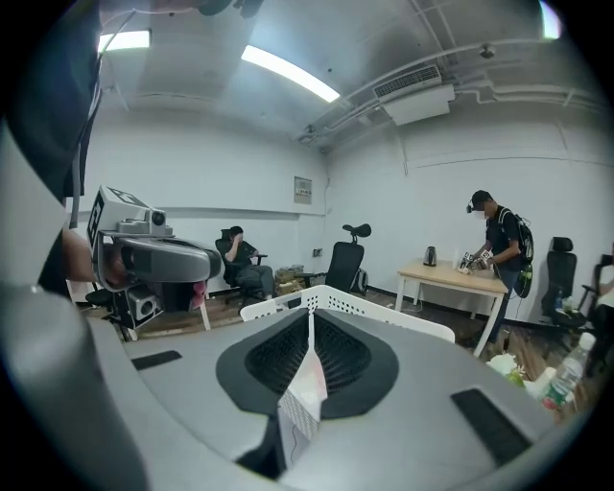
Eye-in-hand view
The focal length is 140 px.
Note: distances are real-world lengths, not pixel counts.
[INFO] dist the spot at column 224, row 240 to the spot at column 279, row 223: 1.12 m.
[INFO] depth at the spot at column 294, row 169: 2.84 m.
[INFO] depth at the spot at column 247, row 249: 2.16 m.
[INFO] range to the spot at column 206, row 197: 1.91 m.
